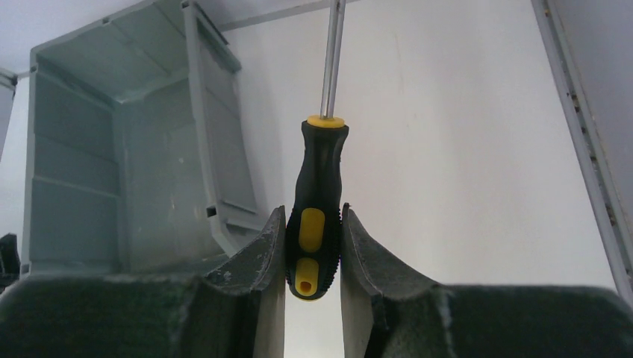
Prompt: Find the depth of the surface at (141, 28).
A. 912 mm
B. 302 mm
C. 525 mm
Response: C. 525 mm

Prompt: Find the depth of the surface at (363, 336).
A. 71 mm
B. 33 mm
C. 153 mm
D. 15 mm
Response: A. 71 mm

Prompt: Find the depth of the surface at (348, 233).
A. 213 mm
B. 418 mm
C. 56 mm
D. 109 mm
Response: D. 109 mm

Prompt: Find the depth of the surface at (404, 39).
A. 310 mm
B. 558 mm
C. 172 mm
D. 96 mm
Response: B. 558 mm

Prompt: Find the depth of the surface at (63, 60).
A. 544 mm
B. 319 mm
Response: A. 544 mm

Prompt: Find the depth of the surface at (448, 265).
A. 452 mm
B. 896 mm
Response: A. 452 mm

